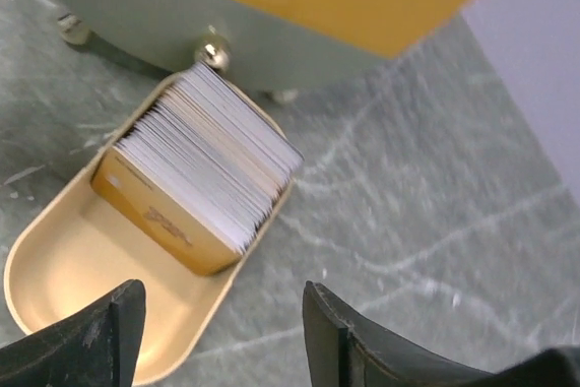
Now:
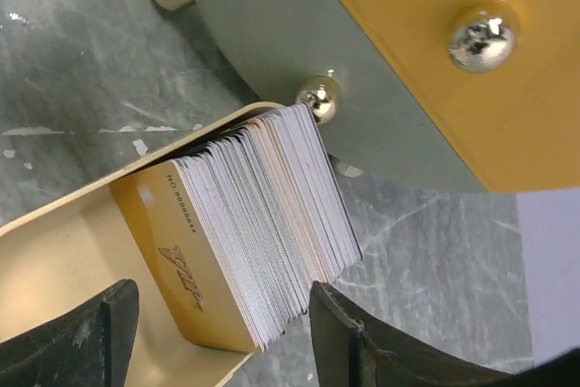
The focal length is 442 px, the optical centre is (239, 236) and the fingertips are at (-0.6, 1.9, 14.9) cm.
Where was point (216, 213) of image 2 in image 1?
[162, 170]
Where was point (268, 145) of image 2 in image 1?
[182, 105]
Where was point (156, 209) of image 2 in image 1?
[124, 187]
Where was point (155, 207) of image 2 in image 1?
[123, 186]
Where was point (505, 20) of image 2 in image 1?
out of view
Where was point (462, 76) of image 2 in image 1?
out of view
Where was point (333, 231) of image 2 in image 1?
[267, 145]
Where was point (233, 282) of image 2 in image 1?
[197, 213]
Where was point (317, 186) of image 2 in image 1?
[238, 118]
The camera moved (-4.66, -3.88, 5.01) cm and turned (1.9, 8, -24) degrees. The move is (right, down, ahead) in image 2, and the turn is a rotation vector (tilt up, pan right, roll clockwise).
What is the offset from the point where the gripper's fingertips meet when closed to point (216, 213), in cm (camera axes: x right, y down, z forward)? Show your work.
Match in image 1: (162, 170)
Lens distortion: small
With the camera's turn undone = (162, 170) rotated by (-1.9, -8, 24) degrees = (131, 144)
Shift in x = 131 - 216 = -85 px
Pixels from centre = 131 - 239 = -108 px
Depth = (focal length × move right - pixels from centre × move ahead) / shift = (442 × (-4.66) - (-108) × 5.01) / (-85) = (-2059.72 - (-541.08)) / (-85) = -1518.64 / (-85) = 17.9 cm
Right of the camera = (x - centre x) × depth / focal length = (216 - 239) × 17.9 / 442 = -0.9 cm
Down from the camera = (y - centre y) × depth / focal length = (213 - 236) × 17.9 / 442 = -0.9 cm
Offset = (right, down, depth) - fingertips = (-0.9, -0.9, 17.9) - (-0.6, 1.9, 14.9) = (-0.3, -2.8, 3.0) cm
Is that point where the fingertips would close? no
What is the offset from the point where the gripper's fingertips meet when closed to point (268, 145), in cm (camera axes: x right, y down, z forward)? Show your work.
Match in image 1: (182, 105)
Lens distortion: small
With the camera's turn undone = (182, 105) rotated by (-1.9, -8, 24) degrees = (177, 93)
Shift in x = 177 - 268 = -91 px
Pixels from centre = 177 - 239 = -62 px
Depth = (focal length × move right - pixels from centre × move ahead) / shift = (442 × (-4.66) - (-62) × 5.01) / (-91) = (-2059.72 - (-310.62)) / (-91) = -1749.1 / (-91) = 19.2 cm
Right of the camera = (x - centre x) × depth / focal length = (268 - 239) × 19.2 / 442 = 1.3 cm
Down from the camera = (y - centre y) × depth / focal length = (145 - 236) × 19.2 / 442 = -4.0 cm
Offset = (right, down, depth) - fingertips = (1.3, -4.0, 19.2) - (-0.6, 1.9, 14.9) = (1.9, -5.9, 4.3) cm
Is that point where the fingertips would close? no
